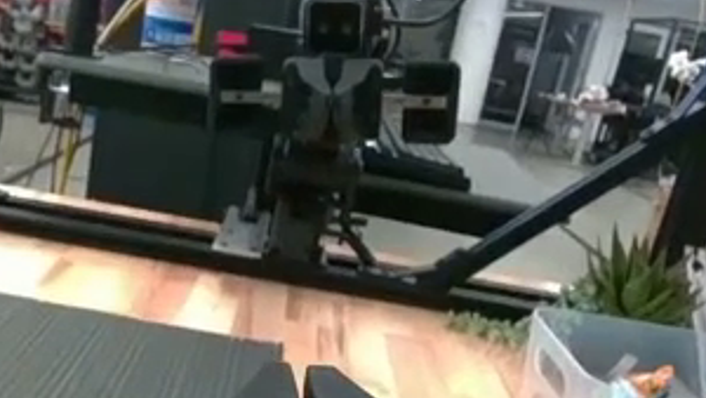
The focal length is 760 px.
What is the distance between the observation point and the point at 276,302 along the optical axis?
57.6cm

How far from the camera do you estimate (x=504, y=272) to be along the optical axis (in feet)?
2.445

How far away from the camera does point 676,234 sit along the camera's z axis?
0.763 meters

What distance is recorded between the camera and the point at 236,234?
0.691 m

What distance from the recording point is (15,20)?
11.994ft

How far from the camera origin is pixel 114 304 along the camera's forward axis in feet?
1.689

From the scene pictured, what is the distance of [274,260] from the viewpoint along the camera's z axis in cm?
66.0

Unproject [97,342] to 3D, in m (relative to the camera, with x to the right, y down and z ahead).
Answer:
(-0.160, 0.090, 0.455)

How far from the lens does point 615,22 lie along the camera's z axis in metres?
3.899

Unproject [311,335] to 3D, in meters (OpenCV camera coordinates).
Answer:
(-0.030, 0.096, 0.534)

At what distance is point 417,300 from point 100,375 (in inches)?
11.74

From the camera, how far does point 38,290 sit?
508 millimetres

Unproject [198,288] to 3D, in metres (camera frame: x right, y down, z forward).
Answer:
(-0.119, 0.069, 0.573)

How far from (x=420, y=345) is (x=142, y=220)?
271 mm
